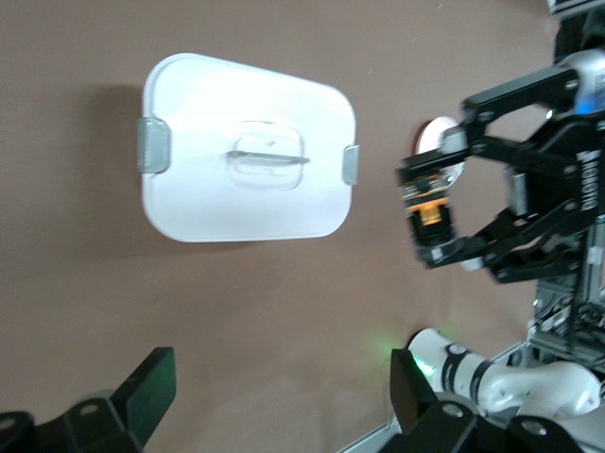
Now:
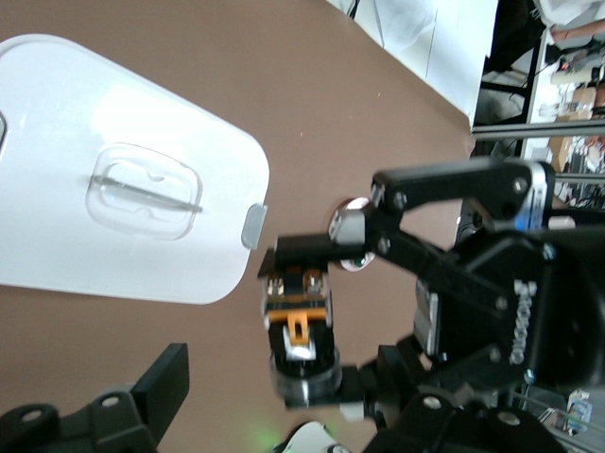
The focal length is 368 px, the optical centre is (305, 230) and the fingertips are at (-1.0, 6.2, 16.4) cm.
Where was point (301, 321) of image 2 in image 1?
[431, 209]
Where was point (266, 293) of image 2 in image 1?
[405, 196]
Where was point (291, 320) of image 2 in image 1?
[424, 210]
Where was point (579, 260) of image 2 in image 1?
out of view
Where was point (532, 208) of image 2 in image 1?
[597, 92]
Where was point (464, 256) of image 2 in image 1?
[537, 142]
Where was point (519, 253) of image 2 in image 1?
[578, 132]
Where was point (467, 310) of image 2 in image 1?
[545, 179]
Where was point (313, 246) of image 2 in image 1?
[431, 158]
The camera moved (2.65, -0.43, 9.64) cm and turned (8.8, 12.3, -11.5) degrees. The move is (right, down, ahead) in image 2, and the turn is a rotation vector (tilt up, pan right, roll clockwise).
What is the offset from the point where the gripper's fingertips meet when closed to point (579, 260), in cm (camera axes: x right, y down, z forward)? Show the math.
Match in image 1: out of view, so can't triangulate
Depth by eye ~ 15.7 cm
Right of the camera = (x - centre x) * depth / focal length = (579 - 305) * 15.7 / 368 = 11.7 cm
Down from the camera = (y - centre y) * depth / focal length = (260 - 230) * 15.7 / 368 = 1.3 cm
From the fingertips = (right, down, depth) - fingertips = (11.7, 1.3, 15.7) - (-1.0, 6.2, 16.4) = (12.7, -4.9, -0.7) cm
Would closing now pinch that exact spot? no
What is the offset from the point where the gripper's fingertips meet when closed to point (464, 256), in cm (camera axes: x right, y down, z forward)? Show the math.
Match in image 1: (537, 142)
Lens distortion: small, but the parallax is too slight for a reliable depth
Depth by eye ~ 17.1 cm
Right of the camera = (x - centre x) * depth / focal length = (464 - 305) * 17.1 / 368 = 7.4 cm
Down from the camera = (y - centre y) * depth / focal length = (256 - 230) * 17.1 / 368 = 1.2 cm
From the fingertips = (right, down, depth) - fingertips = (7.4, 1.2, 17.1) - (-1.0, 6.2, 16.4) = (8.4, -5.0, 0.7) cm
Would closing now pinch that exact spot? no
